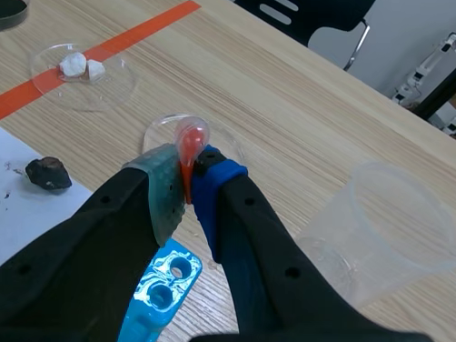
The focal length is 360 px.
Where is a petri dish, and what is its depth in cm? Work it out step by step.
Pixel: (82, 94)
Opposite edges: (30, 65), (132, 91)
Size in pixels = sqrt((132 - 30)^2 + (91 - 65)^2) = 105 px
Real size: about 9.0 cm
Depth = focal length * real size / size in pixels = 360 * 9.0 / 105 = 30.9 cm
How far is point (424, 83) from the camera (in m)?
1.58
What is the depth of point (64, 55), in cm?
33.0
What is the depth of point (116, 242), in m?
0.08
